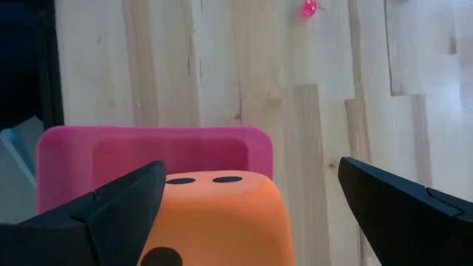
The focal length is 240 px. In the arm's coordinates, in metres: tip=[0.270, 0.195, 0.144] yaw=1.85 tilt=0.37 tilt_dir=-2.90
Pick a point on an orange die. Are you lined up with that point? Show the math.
Orange die: pixel (215, 215)
Spot straight below the gripper: (243, 149)
Error right in the image: about -0.020 m
Error up in the image: about -0.017 m
Image right, in the arm's axes = (cos(yaw), sin(yaw)) = (cos(1.85), sin(1.85)) = (-0.276, 0.961)
Image up, in the arm's axes = (-sin(yaw), cos(yaw)) = (-0.961, -0.276)
Move = error right * image right + error up * image up = -0.020 * (-0.276, 0.961) + (-0.017) * (-0.961, -0.276) = (0.022, -0.015) m
New position = tip + move = (0.270, 0.195) + (0.022, -0.015) = (0.292, 0.180) m
Distance to move = sqrt(0.022^2 + (-0.015)^2) = 0.027 m
Lined up (within 0.02 m)? 0.027 >= 0.02, so no
